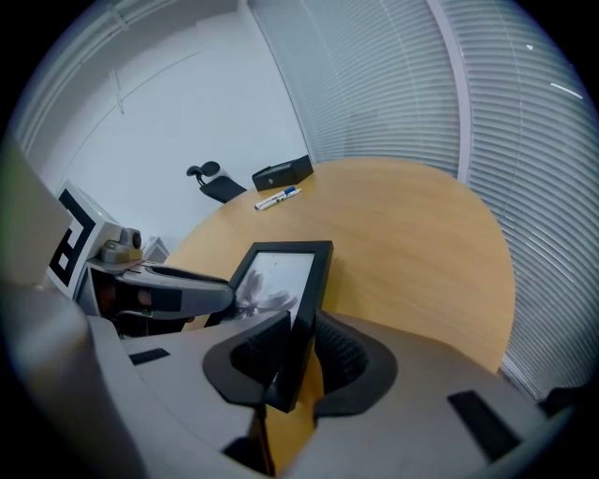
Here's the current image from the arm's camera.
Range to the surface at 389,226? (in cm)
Around 19.0 centimeters.
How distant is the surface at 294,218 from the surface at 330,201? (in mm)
Around 93 millimeters.
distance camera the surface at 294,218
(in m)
Around 0.305 meters.
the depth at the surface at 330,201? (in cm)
Around 31.4 centimeters.
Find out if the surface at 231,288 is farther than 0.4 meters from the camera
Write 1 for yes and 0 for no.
0
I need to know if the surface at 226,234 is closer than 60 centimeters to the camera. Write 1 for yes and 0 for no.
1
